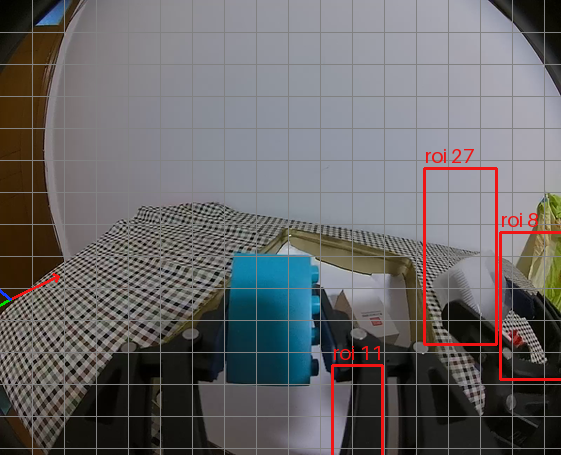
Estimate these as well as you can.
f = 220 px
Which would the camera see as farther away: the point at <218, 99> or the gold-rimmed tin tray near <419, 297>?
point at <218, 99>
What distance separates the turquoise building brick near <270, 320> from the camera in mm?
89
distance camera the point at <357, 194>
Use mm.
443
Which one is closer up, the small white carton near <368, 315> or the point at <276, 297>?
point at <276, 297>
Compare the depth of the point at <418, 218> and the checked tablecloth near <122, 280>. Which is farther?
point at <418, 218>
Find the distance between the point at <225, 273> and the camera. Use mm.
270
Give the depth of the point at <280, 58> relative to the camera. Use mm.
338
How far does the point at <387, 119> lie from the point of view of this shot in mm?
358
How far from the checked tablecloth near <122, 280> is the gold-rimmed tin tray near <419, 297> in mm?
359
